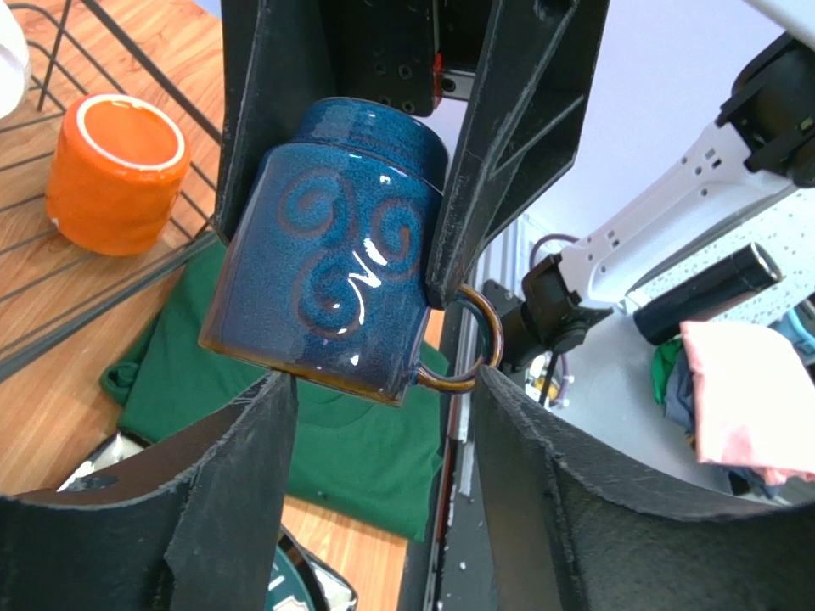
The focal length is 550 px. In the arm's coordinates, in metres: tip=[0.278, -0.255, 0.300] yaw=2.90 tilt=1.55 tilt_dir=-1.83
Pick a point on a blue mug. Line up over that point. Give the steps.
Blue mug: pixel (317, 315)
Spot straight below the gripper: (384, 380)
Offset right in the image ≈ -0.024 m
Offset up in the image ≈ 0.007 m
Image right, in the arm's axes = (cos(yaw), sin(yaw)) = (cos(2.90), sin(2.90)) = (-0.971, 0.239)
Image up, in the arm's axes = (-sin(yaw), cos(yaw)) = (-0.239, -0.971)
Move = offset right * image right + offset up * image up = -0.024 * (-0.971, 0.239) + 0.007 * (-0.239, -0.971) = (0.022, -0.013) m
New position = tip + move = (0.278, -0.255) + (0.022, -0.013) = (0.300, -0.268) m
Distance to move = sqrt(0.022^2 + (-0.013)^2) = 0.026 m
Already lined up (within 0.02 m)? 0.026 >= 0.02, so no
